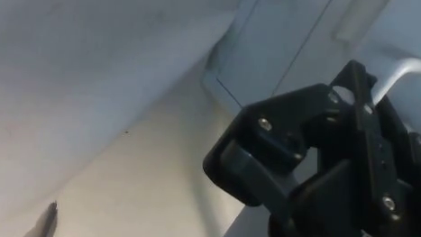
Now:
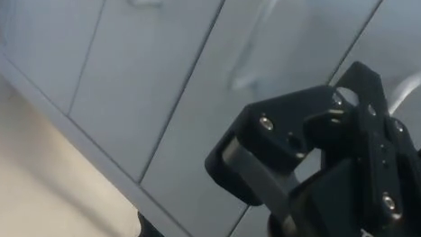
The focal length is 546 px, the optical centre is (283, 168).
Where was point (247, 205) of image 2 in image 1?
hidden
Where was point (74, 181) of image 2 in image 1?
[213, 200]
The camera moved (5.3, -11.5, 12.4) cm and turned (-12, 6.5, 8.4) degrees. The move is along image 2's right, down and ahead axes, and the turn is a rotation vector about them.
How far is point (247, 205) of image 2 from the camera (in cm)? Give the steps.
Match in image 1: hidden, so can't triangulate
Depth ≈ 34.2 cm
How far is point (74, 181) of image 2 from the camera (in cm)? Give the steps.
Match in image 1: (213, 200)
Lens distortion: small
Corrected for the turn = (213, 200) rotated by (12, -6.5, -8.4) degrees = (145, 100)
Disparity in y = 100 - 181 = -81 px
Pixels from centre = 100 - 168 = -68 px
Depth = (focal length × move down - pixels from centre × move ahead) / disparity = (546 × (-11.5) - (-68) × 12.4) / (-81) = (-6279 - (-843.2)) / (-81) = -5435.8 / (-81) = 67.1 cm
